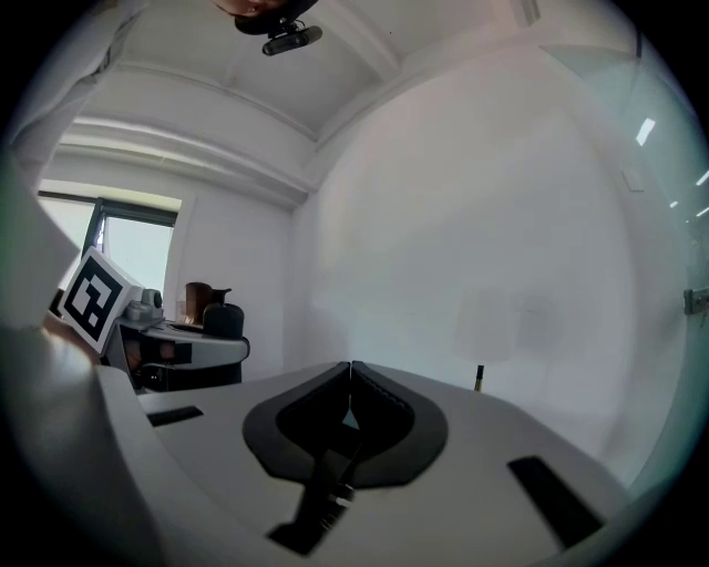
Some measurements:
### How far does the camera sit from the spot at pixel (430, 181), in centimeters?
66.3 centimeters

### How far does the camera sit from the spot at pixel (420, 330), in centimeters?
65.9 centimeters

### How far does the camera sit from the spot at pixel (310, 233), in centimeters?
130.9 centimeters

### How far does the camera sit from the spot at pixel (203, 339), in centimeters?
12.2 centimeters

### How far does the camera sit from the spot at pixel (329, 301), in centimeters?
107.4 centimeters

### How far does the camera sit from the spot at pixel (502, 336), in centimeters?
41.4 centimeters

